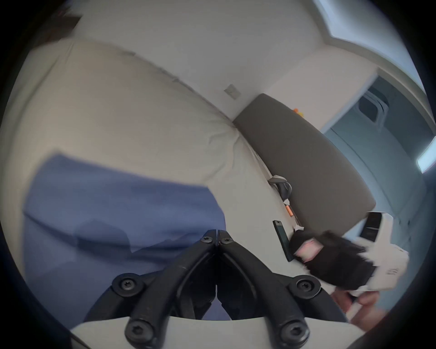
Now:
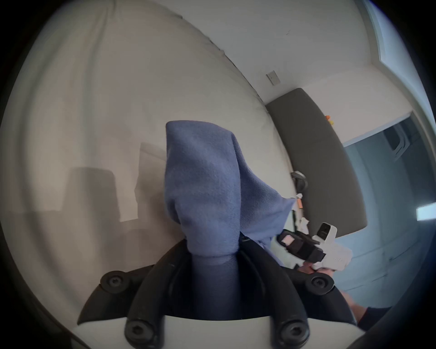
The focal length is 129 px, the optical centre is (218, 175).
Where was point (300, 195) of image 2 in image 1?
[287, 201]
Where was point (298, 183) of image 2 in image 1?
[282, 188]
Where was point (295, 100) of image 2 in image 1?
[259, 106]
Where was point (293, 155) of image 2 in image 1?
[270, 161]
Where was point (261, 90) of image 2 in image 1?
[224, 107]
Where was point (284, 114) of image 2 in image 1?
[252, 123]
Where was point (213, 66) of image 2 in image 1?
[147, 86]
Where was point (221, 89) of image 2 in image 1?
[145, 102]
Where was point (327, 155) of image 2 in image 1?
[306, 148]
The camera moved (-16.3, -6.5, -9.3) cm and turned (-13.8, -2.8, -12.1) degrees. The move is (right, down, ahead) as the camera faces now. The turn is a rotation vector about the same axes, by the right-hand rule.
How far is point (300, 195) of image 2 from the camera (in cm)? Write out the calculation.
Same point in image 1: (287, 201)
Lens distortion: too large to triangulate
Depth by eye ≈ 80.7 cm
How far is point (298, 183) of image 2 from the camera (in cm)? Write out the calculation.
Same point in image 1: (282, 188)
Lens distortion: too large to triangulate
Depth by eye ≈ 83.7 cm
